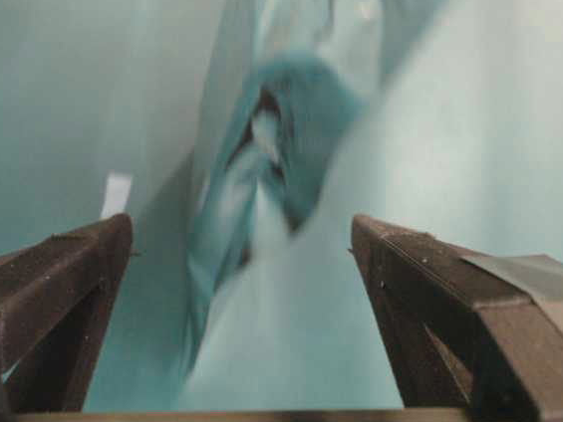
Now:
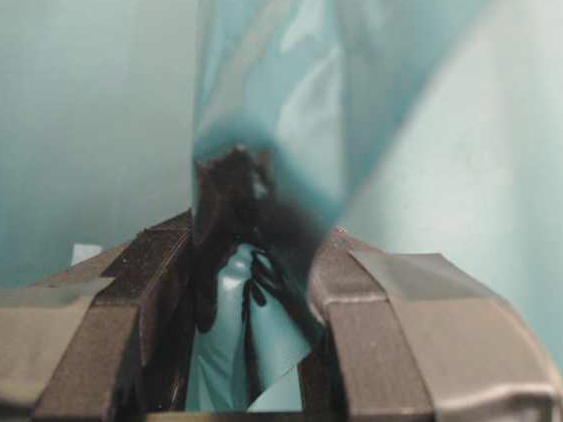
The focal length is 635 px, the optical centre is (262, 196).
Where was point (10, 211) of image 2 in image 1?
[82, 199]
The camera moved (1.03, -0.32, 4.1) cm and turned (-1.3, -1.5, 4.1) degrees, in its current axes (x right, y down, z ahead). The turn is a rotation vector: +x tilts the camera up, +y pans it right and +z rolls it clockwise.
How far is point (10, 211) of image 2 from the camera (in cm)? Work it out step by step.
In image 1: (82, 199)
Lens distortion: small
With the camera's turn undone = (82, 199) rotated by (1.3, 1.5, -4.1) degrees = (100, 197)
Disparity in x = 100 − 10 = 90 px
Pixels from centre = 100 − 262 = -162 px
Depth = (focal length × move right − pixels from centre × move ahead) / disparity = (635 × 1.03 − (-162) × 4.1) / 90 = (654.05 − (-664.2)) / 90 = 1318.25 / 90 = 14.6 cm
